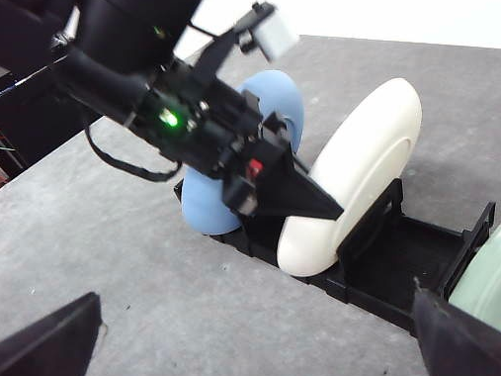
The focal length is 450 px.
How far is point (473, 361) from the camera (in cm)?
9.1
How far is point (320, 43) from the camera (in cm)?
87.8
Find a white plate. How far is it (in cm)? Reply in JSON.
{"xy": [358, 169], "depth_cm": 33.8}
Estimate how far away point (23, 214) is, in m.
0.748
